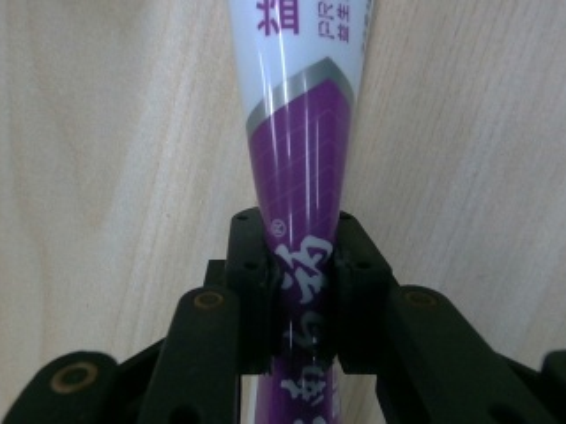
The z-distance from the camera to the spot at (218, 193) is 4.4 in.
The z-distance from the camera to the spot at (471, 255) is 4.6 in.
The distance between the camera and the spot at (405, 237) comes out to 4.5 in.
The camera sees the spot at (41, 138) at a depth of 4.3 in.
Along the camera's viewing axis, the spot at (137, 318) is 4.8 in out.
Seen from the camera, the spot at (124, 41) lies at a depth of 4.1 in.
